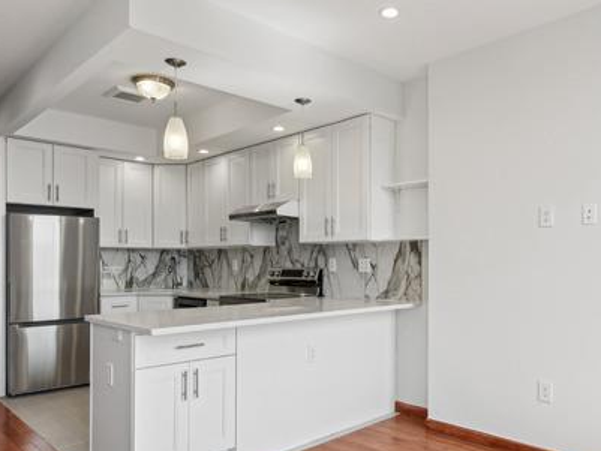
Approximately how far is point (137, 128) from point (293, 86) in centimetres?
268

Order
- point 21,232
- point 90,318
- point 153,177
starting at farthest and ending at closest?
point 153,177
point 21,232
point 90,318

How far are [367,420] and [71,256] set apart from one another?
10.5ft

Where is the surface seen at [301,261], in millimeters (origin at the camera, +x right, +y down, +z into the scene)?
(34, 356, 5092)

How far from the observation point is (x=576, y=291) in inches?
115

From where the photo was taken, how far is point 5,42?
12.5 ft

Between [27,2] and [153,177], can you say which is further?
[153,177]

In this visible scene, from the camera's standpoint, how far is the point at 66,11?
3291mm

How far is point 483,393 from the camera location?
11.1 ft

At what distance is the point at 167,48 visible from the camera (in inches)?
119

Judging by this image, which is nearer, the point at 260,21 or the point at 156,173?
the point at 260,21

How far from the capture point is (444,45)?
3.58 metres

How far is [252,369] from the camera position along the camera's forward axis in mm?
3118

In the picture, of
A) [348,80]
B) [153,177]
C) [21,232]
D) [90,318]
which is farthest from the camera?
[153,177]

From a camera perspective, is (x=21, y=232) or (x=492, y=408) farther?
(x=21, y=232)

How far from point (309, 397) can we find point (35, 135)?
11.6 feet

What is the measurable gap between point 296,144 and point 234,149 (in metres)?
0.98

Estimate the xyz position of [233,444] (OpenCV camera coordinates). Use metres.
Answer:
(-0.37, 1.25, 2.99)

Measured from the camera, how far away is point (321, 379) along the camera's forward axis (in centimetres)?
350

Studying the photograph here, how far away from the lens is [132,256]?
6.38 m

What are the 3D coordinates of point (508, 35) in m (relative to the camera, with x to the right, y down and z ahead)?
(1.33, -1.20, 3.38)

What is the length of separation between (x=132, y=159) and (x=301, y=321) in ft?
11.2

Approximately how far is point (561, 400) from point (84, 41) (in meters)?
3.46
